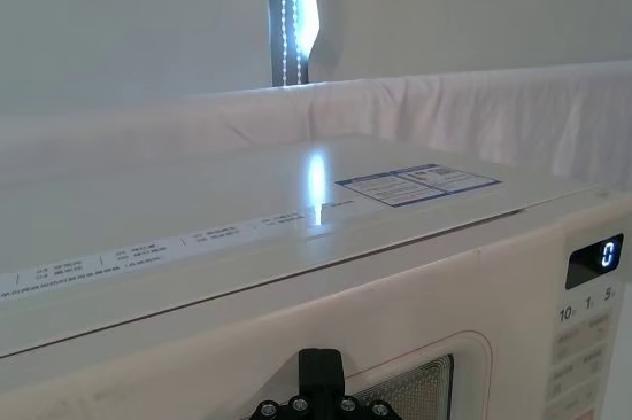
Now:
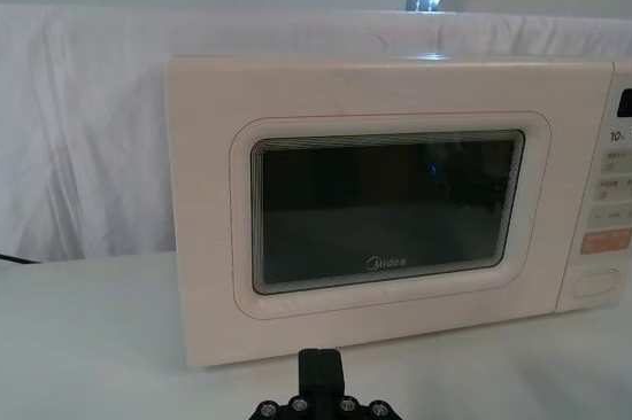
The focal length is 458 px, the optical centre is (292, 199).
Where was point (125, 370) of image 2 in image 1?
out of view
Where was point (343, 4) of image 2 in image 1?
[194, 69]
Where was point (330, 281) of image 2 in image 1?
out of view
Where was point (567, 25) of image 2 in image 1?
[453, 84]
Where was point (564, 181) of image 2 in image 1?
[509, 396]
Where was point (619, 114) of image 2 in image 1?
[568, 285]
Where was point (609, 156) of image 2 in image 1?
[560, 341]
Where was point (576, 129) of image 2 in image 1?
[518, 327]
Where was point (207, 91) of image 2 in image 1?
out of view
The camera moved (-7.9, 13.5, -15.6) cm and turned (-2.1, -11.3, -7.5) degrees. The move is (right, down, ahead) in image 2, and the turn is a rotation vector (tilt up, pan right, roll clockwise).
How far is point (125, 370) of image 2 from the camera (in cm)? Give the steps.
In image 1: out of view, so can't triangulate
Depth ≈ 37.7 cm
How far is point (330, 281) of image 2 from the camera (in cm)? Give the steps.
In image 1: out of view, so can't triangulate
Depth ≈ 36.8 cm
